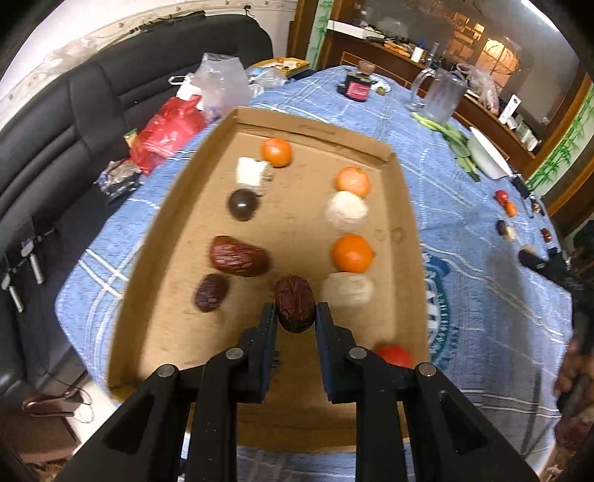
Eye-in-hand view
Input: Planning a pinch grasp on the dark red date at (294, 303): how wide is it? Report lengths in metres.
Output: Looks like 0.021 metres.
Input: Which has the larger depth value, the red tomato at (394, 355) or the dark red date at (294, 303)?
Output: Probably the red tomato.
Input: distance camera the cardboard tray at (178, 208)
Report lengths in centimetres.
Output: Somewhere near 16.7 centimetres.
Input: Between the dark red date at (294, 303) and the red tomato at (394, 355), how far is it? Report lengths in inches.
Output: I get 3.5 inches.
